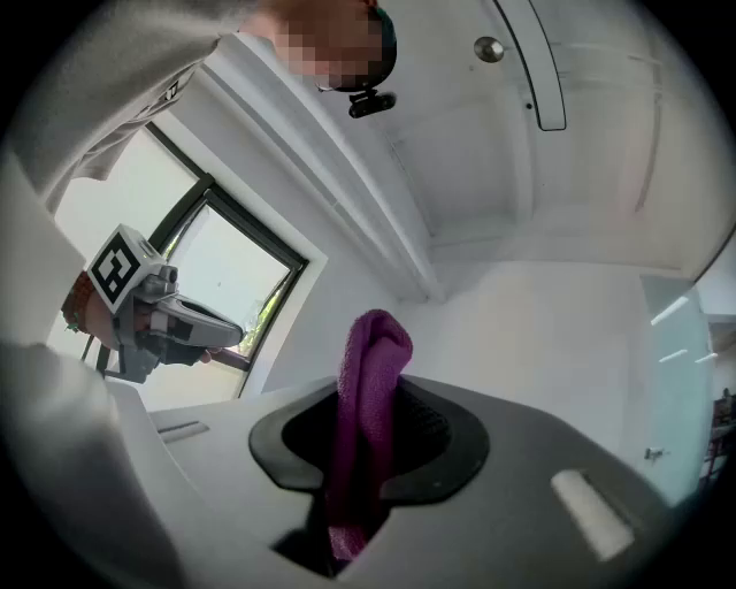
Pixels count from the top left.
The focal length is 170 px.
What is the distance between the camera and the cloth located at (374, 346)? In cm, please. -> 10.0 centimeters
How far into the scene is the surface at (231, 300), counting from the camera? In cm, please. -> 103.3 centimeters
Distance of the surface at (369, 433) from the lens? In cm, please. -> 7.3 centimeters
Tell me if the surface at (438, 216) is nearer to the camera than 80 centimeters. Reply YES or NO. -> NO
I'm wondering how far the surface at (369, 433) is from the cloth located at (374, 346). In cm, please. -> 4.7 centimeters
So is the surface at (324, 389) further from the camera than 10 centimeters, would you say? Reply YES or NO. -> NO
